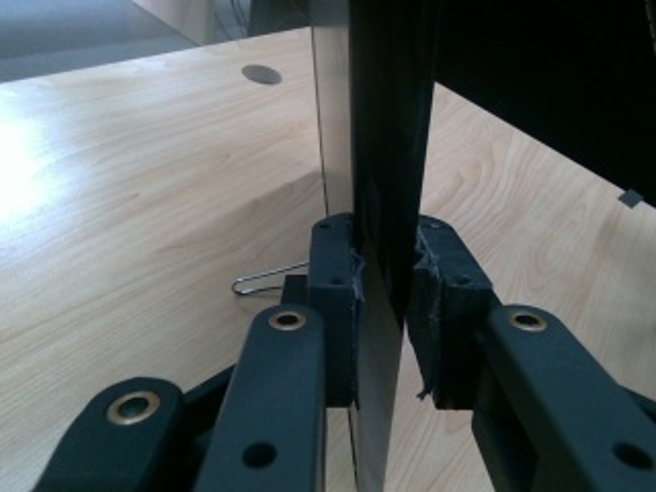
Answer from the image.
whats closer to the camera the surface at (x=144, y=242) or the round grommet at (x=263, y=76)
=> surface at (x=144, y=242)
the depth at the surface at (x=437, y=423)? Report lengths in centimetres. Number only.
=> 27.5
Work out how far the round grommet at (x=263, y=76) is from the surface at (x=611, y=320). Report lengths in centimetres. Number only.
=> 45.2
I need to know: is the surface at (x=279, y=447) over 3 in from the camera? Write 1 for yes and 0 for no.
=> 0
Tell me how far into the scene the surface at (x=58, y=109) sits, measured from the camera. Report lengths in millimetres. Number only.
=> 395
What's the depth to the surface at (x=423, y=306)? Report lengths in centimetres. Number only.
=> 8.8
